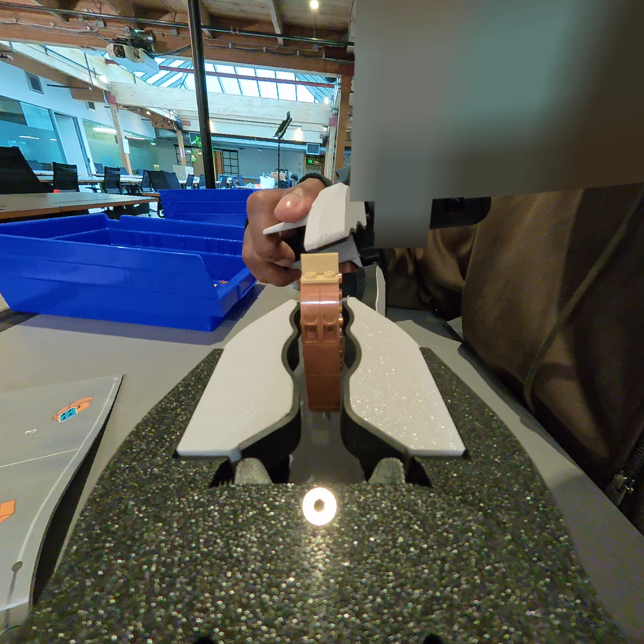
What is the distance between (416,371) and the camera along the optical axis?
84 mm

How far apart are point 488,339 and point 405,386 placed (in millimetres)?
282

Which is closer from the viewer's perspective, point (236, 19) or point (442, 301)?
point (442, 301)

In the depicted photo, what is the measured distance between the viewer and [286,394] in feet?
0.25

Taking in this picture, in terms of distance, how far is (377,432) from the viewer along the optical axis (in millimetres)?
67

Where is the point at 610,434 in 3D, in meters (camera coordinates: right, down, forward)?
(0.207, 0.081, 0.194)

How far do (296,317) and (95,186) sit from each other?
6.81 meters

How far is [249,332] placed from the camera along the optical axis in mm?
103

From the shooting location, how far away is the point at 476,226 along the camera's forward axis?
1.105 feet

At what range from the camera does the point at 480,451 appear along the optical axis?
0.06m

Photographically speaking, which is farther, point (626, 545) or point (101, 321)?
point (101, 321)

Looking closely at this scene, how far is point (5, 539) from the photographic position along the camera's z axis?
0.12 meters

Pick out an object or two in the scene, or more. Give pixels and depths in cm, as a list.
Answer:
- grey table [157, 348]: 30.4 cm
- open instruction booklet [52, 435]: 19.0 cm
- tan plate [319, 268]: 11.2 cm
- brown lego assembly [322, 352]: 11.2 cm

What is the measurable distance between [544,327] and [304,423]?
0.23 m

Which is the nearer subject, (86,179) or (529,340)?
(529,340)

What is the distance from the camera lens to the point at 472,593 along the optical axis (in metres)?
0.04

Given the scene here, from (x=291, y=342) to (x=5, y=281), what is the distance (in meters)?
0.44

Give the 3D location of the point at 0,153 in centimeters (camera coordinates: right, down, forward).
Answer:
(-252.2, -132.6, 212.2)
